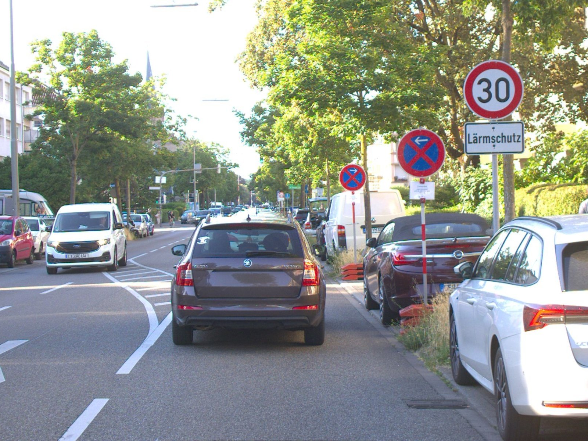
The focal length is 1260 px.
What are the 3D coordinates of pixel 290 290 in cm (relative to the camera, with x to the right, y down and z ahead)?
(-4, 73, 1325)

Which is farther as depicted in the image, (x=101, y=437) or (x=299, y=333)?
(x=299, y=333)

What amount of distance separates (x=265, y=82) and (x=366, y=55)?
7.83m

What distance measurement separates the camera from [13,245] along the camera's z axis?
3694 cm

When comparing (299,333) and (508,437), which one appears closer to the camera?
(508,437)

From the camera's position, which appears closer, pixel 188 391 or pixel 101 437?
pixel 101 437

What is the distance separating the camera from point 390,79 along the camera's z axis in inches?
1091

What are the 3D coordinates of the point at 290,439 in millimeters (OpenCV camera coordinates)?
(-25, 1481, 8575)

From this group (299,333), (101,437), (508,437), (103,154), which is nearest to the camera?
(508,437)

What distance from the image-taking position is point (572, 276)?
7590mm

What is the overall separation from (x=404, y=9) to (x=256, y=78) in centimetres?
615

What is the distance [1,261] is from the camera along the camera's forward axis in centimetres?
3388

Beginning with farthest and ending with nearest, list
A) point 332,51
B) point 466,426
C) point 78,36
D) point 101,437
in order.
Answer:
point 78,36 > point 332,51 > point 466,426 > point 101,437

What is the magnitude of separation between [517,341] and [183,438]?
2.38 meters

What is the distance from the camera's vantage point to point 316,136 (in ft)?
154

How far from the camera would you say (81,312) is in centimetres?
1903

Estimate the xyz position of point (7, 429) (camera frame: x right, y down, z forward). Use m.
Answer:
(-2.02, 1.46, 8.86)

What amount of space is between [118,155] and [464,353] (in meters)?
47.1

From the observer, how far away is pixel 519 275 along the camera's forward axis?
836 centimetres

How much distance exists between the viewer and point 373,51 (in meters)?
27.8

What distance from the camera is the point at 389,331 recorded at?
16.3m

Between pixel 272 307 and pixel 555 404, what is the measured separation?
598 centimetres

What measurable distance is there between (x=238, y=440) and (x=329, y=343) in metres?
5.52
